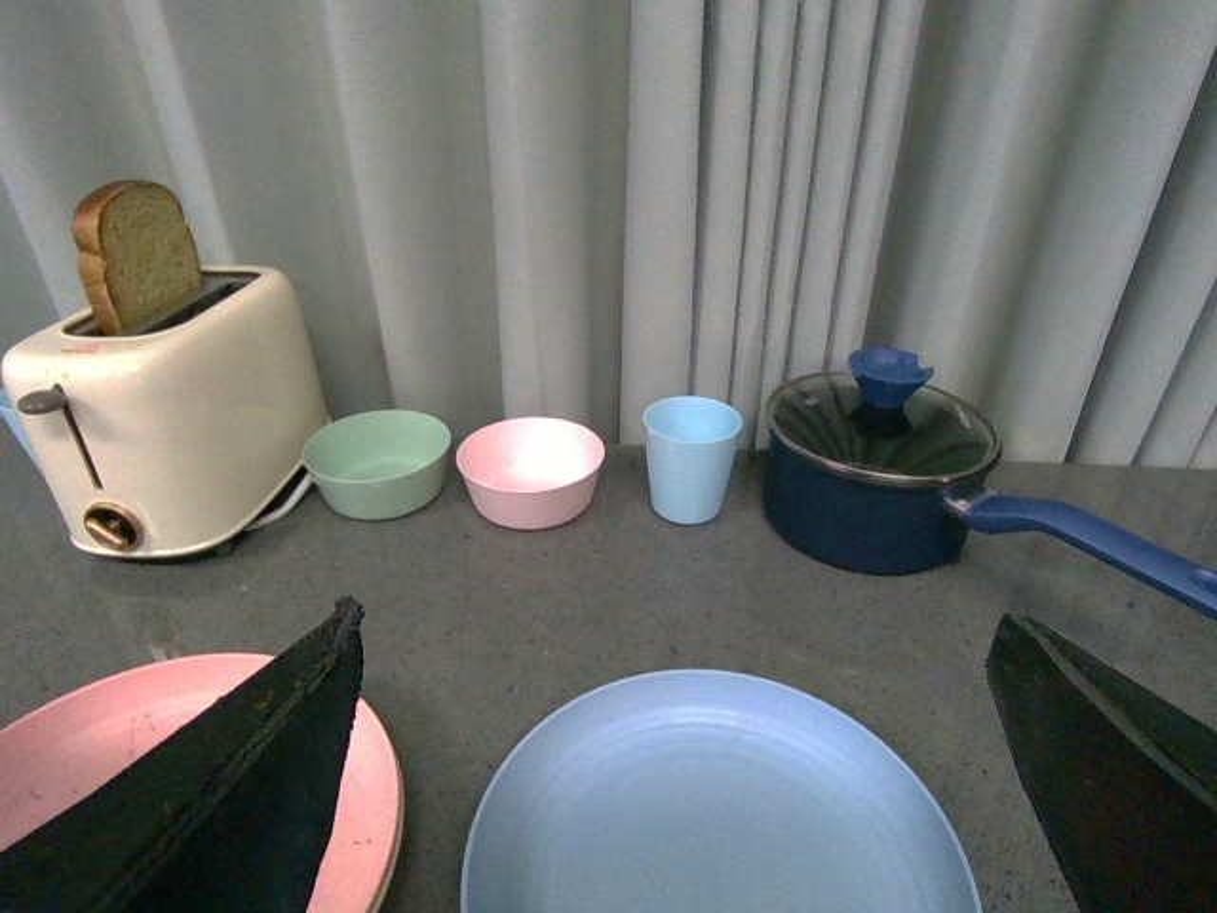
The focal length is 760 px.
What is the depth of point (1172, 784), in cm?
7.2
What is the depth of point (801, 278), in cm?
60.7
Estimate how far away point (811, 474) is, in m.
0.53
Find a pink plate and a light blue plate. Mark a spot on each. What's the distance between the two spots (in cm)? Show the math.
Pink plate: pixel (78, 740), depth ≈ 38.8 cm
Light blue plate: pixel (691, 790), depth ≈ 38.4 cm
Difference across the image ≈ 31.7 cm
Depth difference = 38.8 − 38.4 = 0.4 cm
Straight-line distance = √(difference across the image² + depth difference²) = √(31.7² + 0.4²) = 31.7 cm
